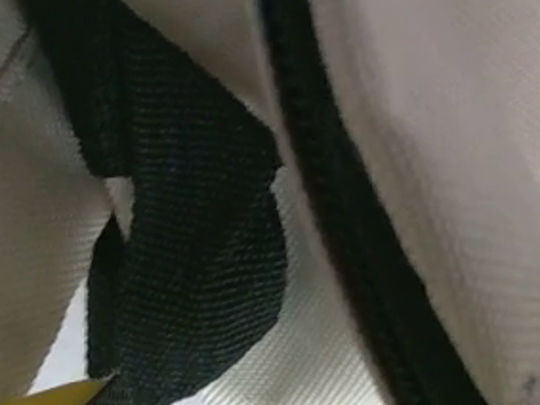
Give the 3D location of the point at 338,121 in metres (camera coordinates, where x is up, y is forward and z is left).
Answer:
(0.007, 0.068, -0.006)

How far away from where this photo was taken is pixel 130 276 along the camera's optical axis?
9.7cm

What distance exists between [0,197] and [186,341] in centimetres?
3.3

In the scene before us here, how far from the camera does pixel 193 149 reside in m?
0.097

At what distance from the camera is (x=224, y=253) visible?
0.097 metres

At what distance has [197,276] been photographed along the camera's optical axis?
9.8cm

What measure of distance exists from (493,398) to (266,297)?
41mm

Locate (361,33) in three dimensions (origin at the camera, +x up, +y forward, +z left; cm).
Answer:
(1.5, 6.7, -0.8)

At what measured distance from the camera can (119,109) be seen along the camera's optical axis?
0.323ft

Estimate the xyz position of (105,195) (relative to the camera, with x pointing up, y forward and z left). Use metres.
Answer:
(0.001, 0.114, 0.024)

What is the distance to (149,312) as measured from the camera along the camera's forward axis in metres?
0.098

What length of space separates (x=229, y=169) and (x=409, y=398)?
3.9 centimetres

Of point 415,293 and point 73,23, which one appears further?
point 73,23

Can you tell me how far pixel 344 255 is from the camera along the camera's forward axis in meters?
0.072

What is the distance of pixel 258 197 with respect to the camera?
0.327 ft

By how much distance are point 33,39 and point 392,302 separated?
65mm

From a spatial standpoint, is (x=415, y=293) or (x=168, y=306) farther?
(x=168, y=306)

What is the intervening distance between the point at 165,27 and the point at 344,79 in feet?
0.130

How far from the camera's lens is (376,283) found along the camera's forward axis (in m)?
0.071

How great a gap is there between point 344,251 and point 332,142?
0.010 meters
